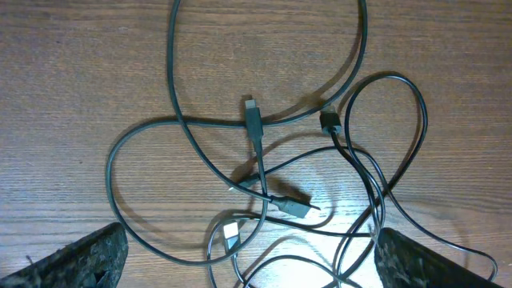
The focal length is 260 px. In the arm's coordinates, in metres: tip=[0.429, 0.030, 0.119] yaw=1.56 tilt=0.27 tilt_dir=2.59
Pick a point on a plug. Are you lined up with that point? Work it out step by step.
Plug: pixel (294, 207)
Where the gripper would land: (233, 154)
Offset right in the picture ~ 0.049 m
Offset up in the picture ~ -0.042 m
Picture right, in the arm's axes = (cos(yaw), sin(yaw)) = (cos(1.56), sin(1.56)) = (0.011, 1.000)
Picture up, in the arm's axes = (-sin(yaw), cos(yaw)) = (-1.000, 0.011)
Move = offset right * picture right + offset up * picture up = 0.049 * (0.011, 1.000) + (-0.042) * (-1.000, 0.011) = (0.043, 0.049) m
New position = tip + move = (0.429, 0.030) + (0.043, 0.049) = (0.472, 0.079) m
Distance to move = sqrt(0.043**2 + 0.049**2) = 0.065 m
Lined up (within 0.02 m)? 0.065 >= 0.02, so no
